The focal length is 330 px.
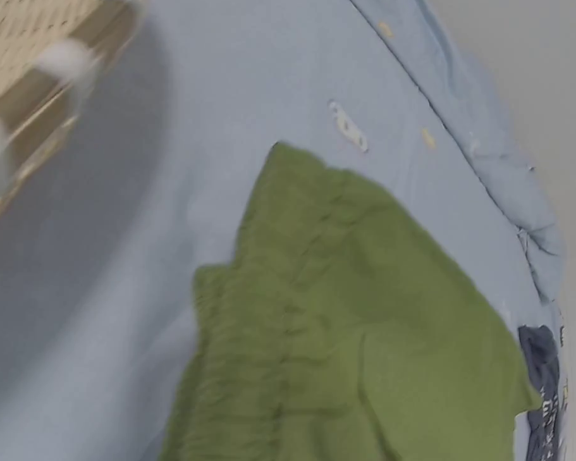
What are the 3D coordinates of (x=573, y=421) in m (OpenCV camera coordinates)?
(0.900, 0.524, 0.673)

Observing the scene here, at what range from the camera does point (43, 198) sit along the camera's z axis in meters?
0.11

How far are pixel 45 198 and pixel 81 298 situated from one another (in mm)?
42

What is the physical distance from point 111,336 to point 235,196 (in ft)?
0.31

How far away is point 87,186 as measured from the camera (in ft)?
0.42

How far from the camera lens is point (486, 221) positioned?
52.0 cm

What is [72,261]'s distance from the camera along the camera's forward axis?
11.3 centimetres

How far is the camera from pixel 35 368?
0.295ft

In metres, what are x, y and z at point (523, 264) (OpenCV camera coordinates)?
(0.575, 0.050, 0.692)

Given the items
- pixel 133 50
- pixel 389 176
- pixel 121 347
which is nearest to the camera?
pixel 121 347

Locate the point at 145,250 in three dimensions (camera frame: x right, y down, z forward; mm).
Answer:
(-60, 6, 133)

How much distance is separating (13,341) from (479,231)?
54.7cm

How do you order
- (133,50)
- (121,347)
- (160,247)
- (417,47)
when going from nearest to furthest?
(121,347), (160,247), (133,50), (417,47)

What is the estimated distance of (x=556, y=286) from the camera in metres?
0.75

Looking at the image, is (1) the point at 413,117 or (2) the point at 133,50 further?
(1) the point at 413,117

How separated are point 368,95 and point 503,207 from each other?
1.557 ft

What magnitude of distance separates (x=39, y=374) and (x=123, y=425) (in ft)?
0.12

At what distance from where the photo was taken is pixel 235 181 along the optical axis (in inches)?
7.09

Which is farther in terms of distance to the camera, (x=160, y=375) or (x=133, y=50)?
(x=133, y=50)

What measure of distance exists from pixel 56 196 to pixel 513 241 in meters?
0.81

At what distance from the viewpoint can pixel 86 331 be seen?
0.348 feet

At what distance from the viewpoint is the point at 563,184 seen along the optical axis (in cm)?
143.1

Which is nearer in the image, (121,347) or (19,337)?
(19,337)
